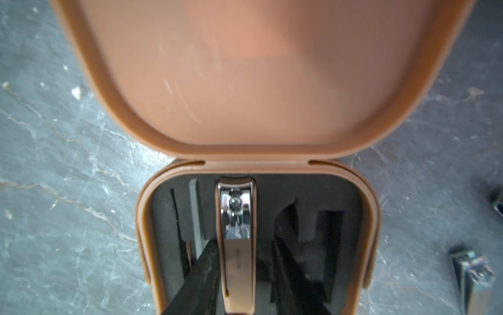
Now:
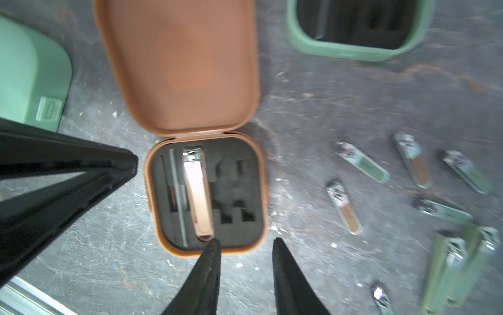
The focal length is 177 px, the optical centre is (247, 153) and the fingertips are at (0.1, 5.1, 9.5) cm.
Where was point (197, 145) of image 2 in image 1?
[247, 175]
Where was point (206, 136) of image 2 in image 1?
[269, 167]
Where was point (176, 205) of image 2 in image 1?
[194, 270]
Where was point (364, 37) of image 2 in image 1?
out of view
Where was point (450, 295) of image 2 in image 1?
out of view
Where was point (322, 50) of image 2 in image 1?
out of view
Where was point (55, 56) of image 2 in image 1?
out of view
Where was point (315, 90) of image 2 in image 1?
[492, 83]
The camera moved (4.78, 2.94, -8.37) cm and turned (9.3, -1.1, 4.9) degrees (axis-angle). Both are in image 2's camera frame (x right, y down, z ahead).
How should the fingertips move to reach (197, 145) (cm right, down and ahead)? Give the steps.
In image 1: (247, 175)
Lens distortion: small
Without the rotation = (247, 175) rotated by (-9.3, 1.1, -4.9) degrees = (254, 205)
Shift in y = 205 - 145 = 60 px
Pixels from centre = 205 - 153 = 52 px
Depth = (focal length · move down - pixels from centre · move ahead) / shift = (177 · 2.94 - 52 · (-8.37)) / 60 = (520.38 - (-435.24)) / 60 = 955.62 / 60 = 15.9 cm
Right of the camera = (x - centre x) · depth / focal length = (197 - 247) · 15.9 / 177 = -4.5 cm
Down from the camera = (y - centre y) · depth / focal length = (145 - 153) · 15.9 / 177 = -0.7 cm
Offset = (right, down, depth) - fingertips = (-4.5, -0.7, 15.9) - (0.1, 5.1, 9.5) = (-4.6, -5.8, 6.4) cm
If I closed now, would that point be between the fingertips? no
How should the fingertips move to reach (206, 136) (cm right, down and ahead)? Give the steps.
In image 1: (269, 167)
Lens distortion: small
Without the rotation = (269, 167) rotated by (-9.3, 1.1, -4.9) degrees = (275, 194)
Shift in x = 275 - 206 = 69 px
Pixels from centre = 275 - 247 = 28 px
Depth = (focal length · move right - pixels from centre · move ahead) / shift = (177 · 4.78 - 28 · (-8.37)) / 69 = (846.06 - (-234.36)) / 69 = 1080.42 / 69 = 15.7 cm
Right of the camera = (x - centre x) · depth / focal length = (206 - 247) · 15.7 / 177 = -3.6 cm
Down from the camera = (y - centre y) · depth / focal length = (136 - 153) · 15.7 / 177 = -1.5 cm
Offset = (right, down, depth) - fingertips = (-3.6, -1.5, 15.7) - (0.1, 5.1, 9.5) = (-3.7, -6.6, 6.2) cm
If I closed now, would that point be between the fingertips? no
